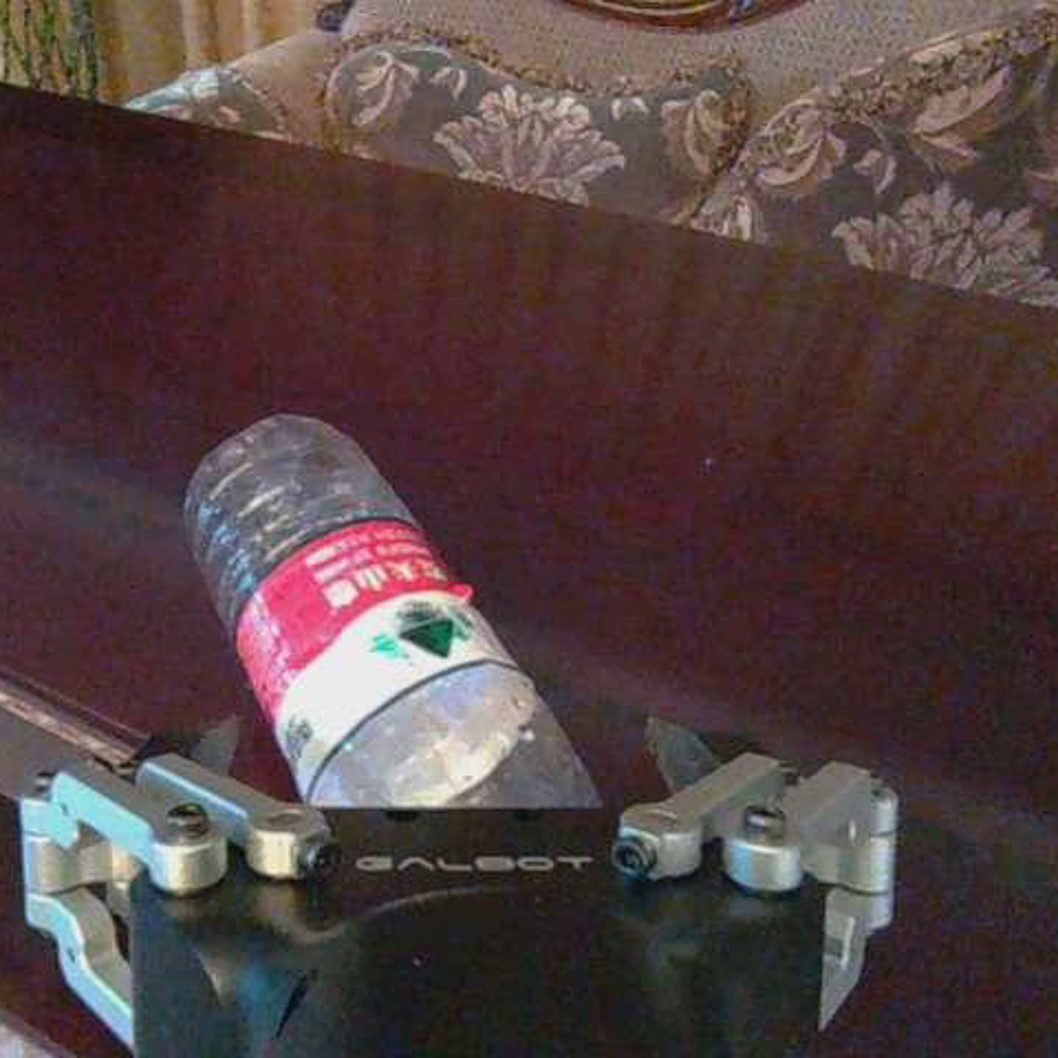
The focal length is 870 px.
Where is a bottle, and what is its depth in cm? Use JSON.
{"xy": [395, 699], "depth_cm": 19.8}
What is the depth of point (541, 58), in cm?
146.3
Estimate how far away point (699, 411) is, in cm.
39.1
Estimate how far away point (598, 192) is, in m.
1.39
